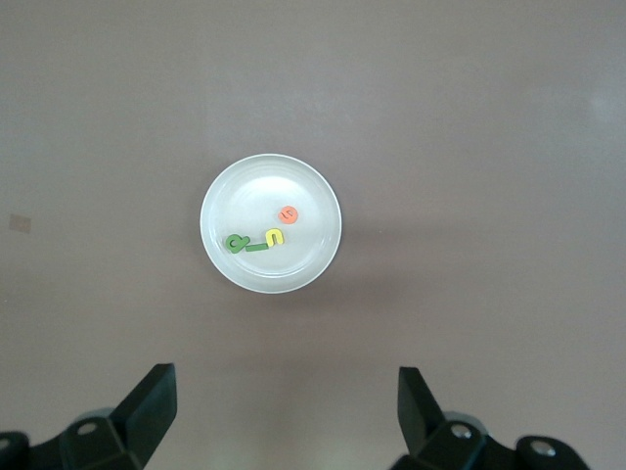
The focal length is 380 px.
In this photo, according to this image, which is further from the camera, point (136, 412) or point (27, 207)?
point (27, 207)

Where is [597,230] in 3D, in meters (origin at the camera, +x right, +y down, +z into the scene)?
(0.424, -0.009, 0.564)

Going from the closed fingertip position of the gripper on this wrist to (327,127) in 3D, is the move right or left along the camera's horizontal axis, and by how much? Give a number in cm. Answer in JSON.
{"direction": "right", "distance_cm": 2.7}

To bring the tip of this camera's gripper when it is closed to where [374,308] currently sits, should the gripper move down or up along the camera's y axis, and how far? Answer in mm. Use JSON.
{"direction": "down", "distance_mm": 51}

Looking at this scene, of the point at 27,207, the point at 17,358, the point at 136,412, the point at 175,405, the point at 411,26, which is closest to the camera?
the point at 136,412

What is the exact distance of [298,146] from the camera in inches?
21.09

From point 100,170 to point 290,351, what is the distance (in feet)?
1.267

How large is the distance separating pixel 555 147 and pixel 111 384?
0.767 meters

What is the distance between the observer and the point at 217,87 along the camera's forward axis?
51.9 centimetres

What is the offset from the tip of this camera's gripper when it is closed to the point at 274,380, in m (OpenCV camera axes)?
(-0.055, 0.169, 0.437)

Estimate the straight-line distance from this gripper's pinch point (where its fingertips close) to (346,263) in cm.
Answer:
40.8

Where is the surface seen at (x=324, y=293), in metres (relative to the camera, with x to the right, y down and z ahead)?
(0.013, 0.086, 0.575)

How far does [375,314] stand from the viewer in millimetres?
582

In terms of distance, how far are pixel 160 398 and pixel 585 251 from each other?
2.092ft

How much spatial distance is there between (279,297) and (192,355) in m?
0.169

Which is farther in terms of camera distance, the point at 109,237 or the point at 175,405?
the point at 109,237

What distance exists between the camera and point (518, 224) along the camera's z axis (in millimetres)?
561

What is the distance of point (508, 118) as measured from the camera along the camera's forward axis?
533 millimetres

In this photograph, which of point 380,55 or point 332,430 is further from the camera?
point 332,430

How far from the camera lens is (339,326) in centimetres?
58.5

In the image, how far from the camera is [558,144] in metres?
0.541

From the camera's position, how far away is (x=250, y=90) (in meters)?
0.521

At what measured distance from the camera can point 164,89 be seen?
0.519m

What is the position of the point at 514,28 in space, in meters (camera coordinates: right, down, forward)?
(0.272, -0.283, 0.511)

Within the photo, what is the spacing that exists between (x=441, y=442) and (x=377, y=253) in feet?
1.541

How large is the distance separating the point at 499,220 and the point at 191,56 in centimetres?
49.7

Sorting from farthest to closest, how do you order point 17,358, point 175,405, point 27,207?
point 17,358
point 27,207
point 175,405
